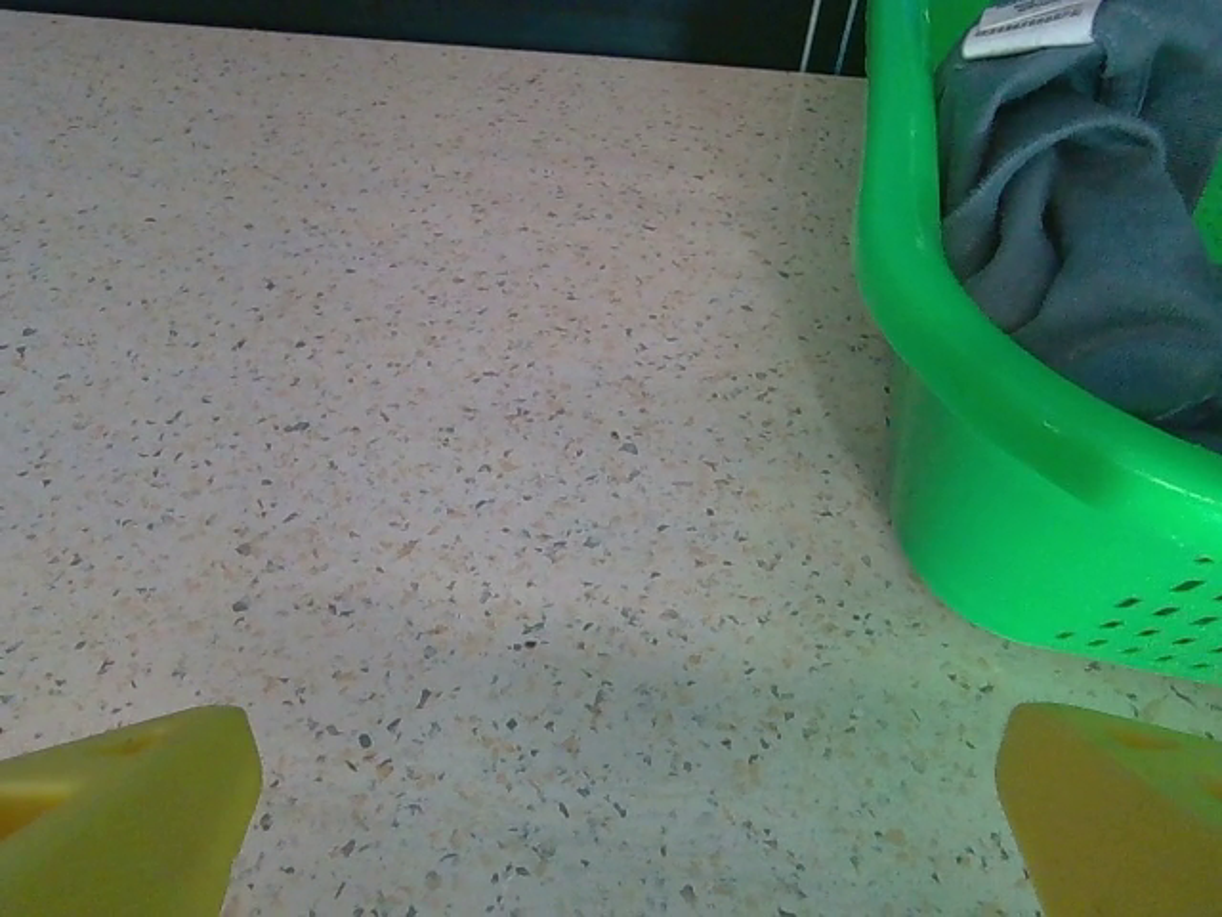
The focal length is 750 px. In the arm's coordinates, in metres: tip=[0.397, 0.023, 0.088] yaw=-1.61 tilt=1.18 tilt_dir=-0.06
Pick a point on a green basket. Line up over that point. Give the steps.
Green basket: at (1058, 520)
Where the gripper would land: (604, 887)
Gap right in the picture ≈ 0.079 m
Gap up in the picture ≈ 0.045 m
Picture right, in the arm's axes = (cos(yaw), sin(yaw)) = (cos(-1.61), sin(-1.61)) = (-0.039, -0.999)
Picture up, in the arm's axes = (-sin(yaw), cos(yaw)) = (0.999, -0.039)
Move = gap right × picture right + gap up × picture up = 0.079 × (-0.039, -0.999) + 0.045 × (0.999, -0.039) = (0.042, -0.081) m
New position = tip + move = (0.397, 0.023) + (0.042, -0.081) = (0.439, -0.058) m
Length of the move = √(0.042² + (-0.081)²) = 0.091 m
Lined up before the move (within 0.02 m)? 0.091 ≥ 0.02, so no
